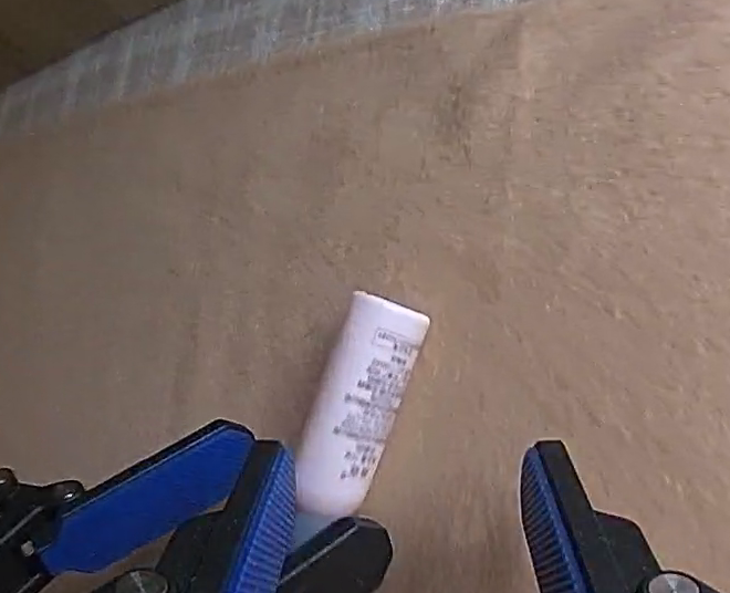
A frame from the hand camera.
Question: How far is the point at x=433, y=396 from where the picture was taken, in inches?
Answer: Its depth is about 5.3 in.

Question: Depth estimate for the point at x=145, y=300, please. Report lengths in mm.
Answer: Its depth is about 196 mm.

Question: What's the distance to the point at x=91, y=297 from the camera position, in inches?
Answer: 8.4 in or so.

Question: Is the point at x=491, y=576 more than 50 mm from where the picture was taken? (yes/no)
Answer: Yes.

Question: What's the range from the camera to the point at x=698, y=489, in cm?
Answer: 10.1 cm or so.

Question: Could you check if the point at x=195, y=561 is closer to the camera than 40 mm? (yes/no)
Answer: No.

